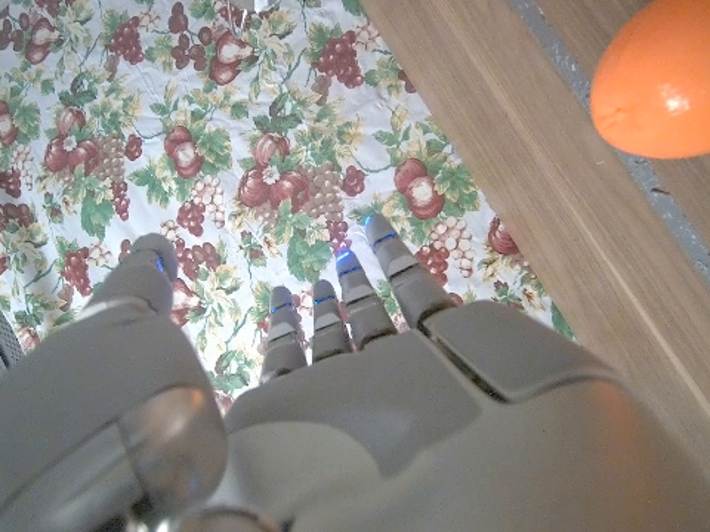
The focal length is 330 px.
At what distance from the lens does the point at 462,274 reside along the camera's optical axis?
1.793 ft

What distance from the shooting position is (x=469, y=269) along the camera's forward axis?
0.55m

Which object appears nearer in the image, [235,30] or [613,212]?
[613,212]

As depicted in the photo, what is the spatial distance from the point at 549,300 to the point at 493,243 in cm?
11.5

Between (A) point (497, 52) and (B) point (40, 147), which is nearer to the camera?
(A) point (497, 52)

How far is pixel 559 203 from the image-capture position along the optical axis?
0.40 metres

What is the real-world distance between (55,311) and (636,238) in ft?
2.83

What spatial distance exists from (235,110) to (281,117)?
3.43 inches

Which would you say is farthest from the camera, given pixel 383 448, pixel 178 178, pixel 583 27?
pixel 178 178

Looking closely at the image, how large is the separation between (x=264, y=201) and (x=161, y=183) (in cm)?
20.1

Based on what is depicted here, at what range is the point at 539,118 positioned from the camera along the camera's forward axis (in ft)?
1.15

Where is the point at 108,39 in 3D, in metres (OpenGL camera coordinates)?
(-0.485, 0.410, -0.604)

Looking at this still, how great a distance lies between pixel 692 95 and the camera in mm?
165

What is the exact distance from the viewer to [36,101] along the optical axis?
607mm

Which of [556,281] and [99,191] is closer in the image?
[556,281]

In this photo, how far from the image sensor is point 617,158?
29.9 centimetres

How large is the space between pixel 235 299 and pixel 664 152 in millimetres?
525

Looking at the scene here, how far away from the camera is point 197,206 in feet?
1.87

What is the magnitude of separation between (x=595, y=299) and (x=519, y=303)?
0.378ft

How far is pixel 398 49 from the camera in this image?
21.09 inches

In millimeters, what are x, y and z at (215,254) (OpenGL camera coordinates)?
(-250, 18, -560)

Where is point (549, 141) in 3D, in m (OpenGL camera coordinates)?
(0.189, 0.113, -0.357)

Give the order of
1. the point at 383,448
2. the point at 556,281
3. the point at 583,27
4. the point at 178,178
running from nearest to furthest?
the point at 383,448 → the point at 583,27 → the point at 556,281 → the point at 178,178
